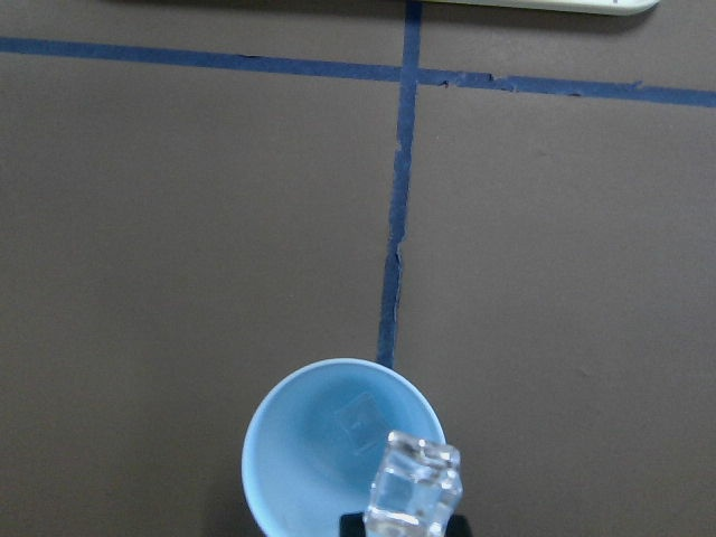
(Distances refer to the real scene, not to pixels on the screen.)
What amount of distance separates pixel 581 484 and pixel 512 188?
0.536 ft

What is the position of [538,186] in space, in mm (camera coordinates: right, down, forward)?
(102, -46, 294)

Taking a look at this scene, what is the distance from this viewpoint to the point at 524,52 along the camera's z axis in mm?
306

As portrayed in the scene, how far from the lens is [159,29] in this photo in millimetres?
310

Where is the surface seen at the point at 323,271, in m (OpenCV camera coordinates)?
(-0.020, 0.002, 0.288)

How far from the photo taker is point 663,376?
27.9 cm

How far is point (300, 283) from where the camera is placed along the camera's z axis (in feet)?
0.94

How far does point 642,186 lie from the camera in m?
0.29

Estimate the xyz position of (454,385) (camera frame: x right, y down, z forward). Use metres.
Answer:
(0.051, 0.064, 0.279)

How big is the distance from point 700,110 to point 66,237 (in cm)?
37.2

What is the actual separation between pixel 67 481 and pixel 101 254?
12.2 cm

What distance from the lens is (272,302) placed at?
286 mm

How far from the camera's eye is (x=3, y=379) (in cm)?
28.0

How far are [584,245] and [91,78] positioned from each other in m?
0.30

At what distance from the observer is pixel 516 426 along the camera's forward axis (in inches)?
10.84

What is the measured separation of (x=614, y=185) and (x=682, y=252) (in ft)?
0.17

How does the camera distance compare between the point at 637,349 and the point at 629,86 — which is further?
the point at 629,86

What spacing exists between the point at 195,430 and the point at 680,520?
0.26m

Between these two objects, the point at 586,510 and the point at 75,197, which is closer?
the point at 586,510

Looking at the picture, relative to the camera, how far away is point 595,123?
30.0 centimetres
